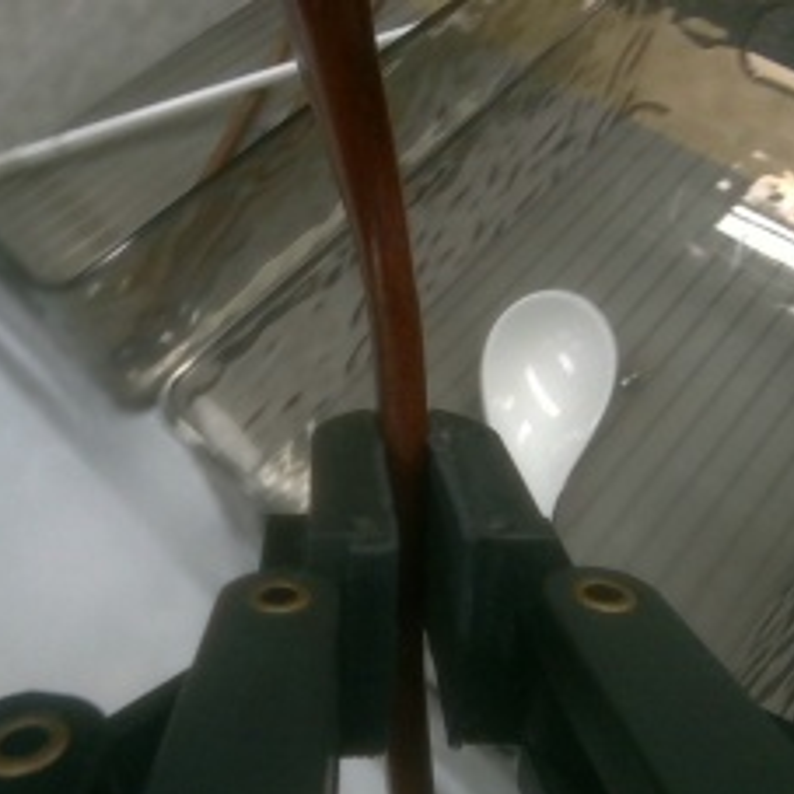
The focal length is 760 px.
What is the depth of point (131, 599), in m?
0.246
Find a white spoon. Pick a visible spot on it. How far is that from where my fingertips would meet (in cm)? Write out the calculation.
Where the fingertips would meet: pixel (391, 464), depth ≈ 11.2 cm
White spoon: pixel (550, 341), depth ≈ 25.2 cm
Forward = object depth - fingertip depth = 25.2 - 11.2 = 14.0 cm
Right of the fingertips ≈ 6.4 cm
Down from the fingertips ≈ -3.3 cm
Total distance = √(forward² + right² + down²) = √(14.0² + 6.4² + (-3.3)²) = 15.7 cm
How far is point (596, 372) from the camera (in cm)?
24.8
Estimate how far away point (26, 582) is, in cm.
25.1
